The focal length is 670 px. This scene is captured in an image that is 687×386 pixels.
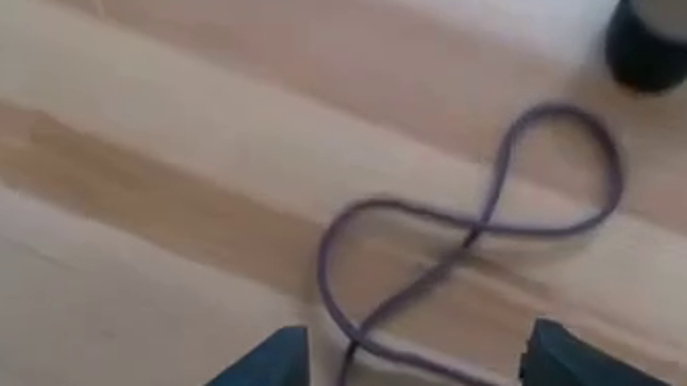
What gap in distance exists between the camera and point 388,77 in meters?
0.163

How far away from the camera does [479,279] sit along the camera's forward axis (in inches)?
5.75

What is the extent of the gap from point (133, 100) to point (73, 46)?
21 mm

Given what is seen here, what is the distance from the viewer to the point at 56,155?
0.152 meters

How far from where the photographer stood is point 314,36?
0.546ft

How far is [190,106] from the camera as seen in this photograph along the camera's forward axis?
15.8 centimetres

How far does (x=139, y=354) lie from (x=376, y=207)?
59mm

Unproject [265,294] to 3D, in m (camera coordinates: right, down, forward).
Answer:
(-0.017, 0.022, 0.143)

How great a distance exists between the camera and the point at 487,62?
166 mm

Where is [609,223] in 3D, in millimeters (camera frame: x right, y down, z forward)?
(61, 7, 152)

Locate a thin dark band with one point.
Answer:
(479,232)

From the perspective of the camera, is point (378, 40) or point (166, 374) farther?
point (378, 40)

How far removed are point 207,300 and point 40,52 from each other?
0.238ft

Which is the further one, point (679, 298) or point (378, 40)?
point (378, 40)

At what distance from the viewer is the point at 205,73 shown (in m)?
0.161

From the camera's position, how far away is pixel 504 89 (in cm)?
16.4

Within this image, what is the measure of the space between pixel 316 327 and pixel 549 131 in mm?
72
